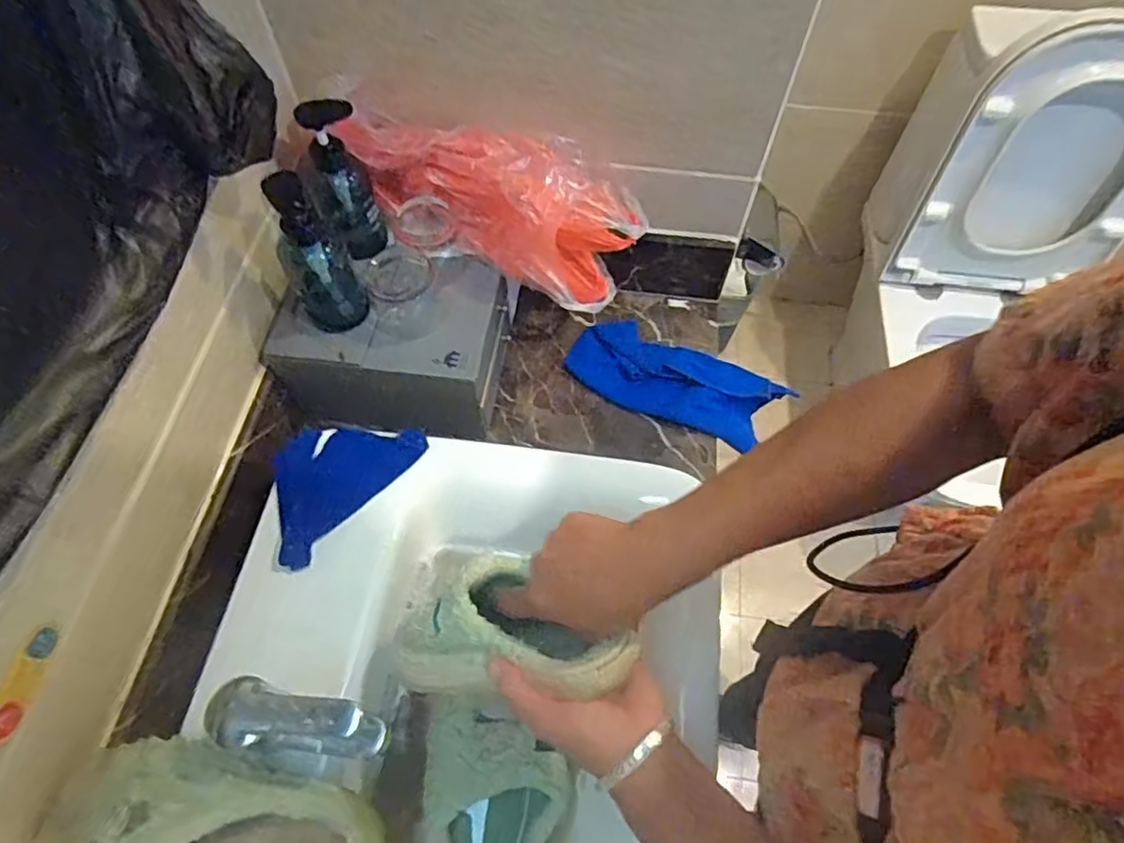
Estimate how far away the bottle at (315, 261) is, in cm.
60.5
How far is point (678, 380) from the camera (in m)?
0.770
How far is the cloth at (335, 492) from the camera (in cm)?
61.7
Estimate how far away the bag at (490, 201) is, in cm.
67.4
